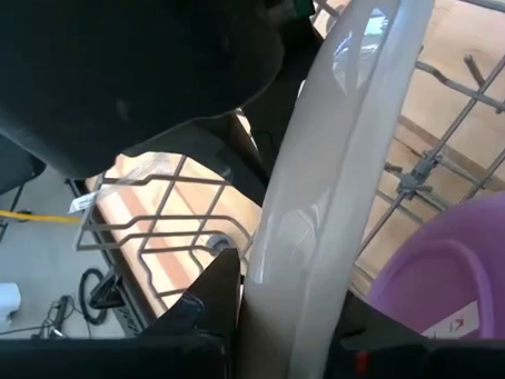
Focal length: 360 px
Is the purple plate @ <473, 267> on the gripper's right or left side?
Right.
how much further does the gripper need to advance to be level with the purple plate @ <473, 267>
~3.1 centimeters.
